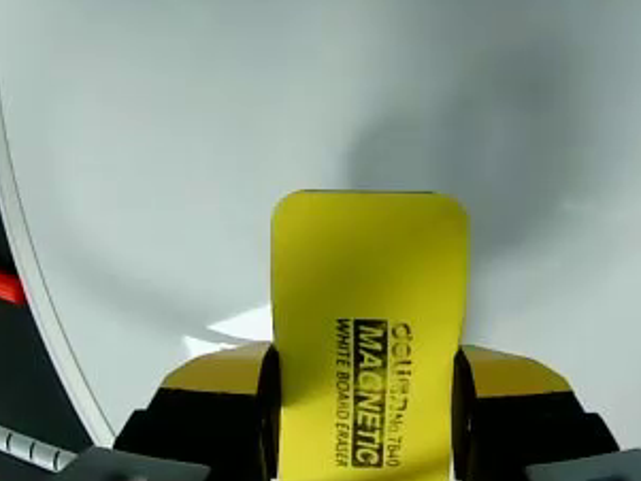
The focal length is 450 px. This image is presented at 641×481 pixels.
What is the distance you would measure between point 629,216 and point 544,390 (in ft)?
0.411

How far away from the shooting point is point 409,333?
0.357 ft

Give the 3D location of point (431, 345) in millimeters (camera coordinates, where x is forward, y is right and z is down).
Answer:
(109, 27, 27)

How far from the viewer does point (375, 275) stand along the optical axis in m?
0.109

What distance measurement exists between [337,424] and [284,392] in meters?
0.016

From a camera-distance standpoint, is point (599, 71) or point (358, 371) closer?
point (358, 371)

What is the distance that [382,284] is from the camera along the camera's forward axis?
0.109 m

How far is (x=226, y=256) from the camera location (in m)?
0.187

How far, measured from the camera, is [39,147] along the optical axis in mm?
193

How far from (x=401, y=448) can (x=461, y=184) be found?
0.348 feet

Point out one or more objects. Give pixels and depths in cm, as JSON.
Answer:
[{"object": "eraser", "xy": [367, 362], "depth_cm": 11.1}]

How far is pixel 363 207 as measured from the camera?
108mm

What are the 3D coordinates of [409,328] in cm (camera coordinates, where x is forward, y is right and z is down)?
(10.9, 2.2, 2.2)

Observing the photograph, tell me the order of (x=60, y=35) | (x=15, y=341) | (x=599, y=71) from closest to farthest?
1. (x=599, y=71)
2. (x=60, y=35)
3. (x=15, y=341)

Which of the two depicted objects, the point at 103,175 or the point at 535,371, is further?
the point at 103,175

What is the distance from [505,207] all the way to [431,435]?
101 mm

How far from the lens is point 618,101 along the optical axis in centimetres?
16.1

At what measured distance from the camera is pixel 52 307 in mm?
202
